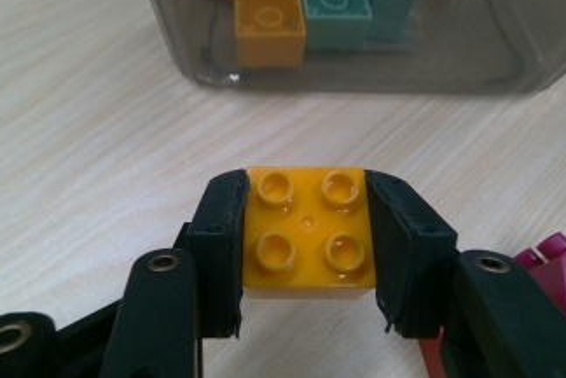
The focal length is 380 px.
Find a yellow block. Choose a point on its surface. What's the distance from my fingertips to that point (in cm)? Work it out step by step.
Where the fingertips would meet: at (304, 209), depth ≈ 11.4 cm
Yellow block: at (306, 254), depth ≈ 9.5 cm
Ahead = object depth − fingertip depth = 9.5 − 11.4 = -1.9 cm
Right of the fingertips ≈ -0.1 cm
Down from the fingertips ≈ 1.0 cm
Total distance = √(ahead² + right² + down²) = √((-1.9)² + (-0.1)² + 1.0²) = 2.1 cm
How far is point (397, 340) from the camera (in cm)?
13.7
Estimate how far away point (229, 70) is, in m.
0.174
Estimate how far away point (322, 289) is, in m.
0.093
